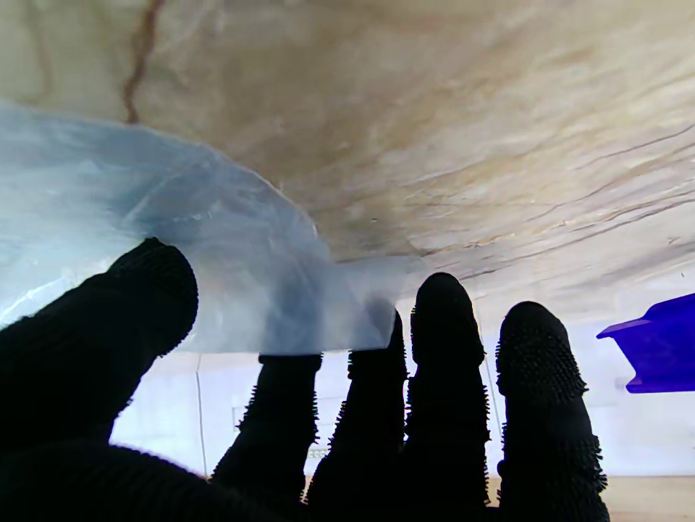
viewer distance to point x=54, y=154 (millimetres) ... 64
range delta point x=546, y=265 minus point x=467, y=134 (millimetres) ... 80
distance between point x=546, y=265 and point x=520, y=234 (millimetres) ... 42
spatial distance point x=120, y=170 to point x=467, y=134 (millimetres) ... 61
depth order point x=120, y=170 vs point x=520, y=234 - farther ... point x=520, y=234
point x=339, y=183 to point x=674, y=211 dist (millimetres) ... 95
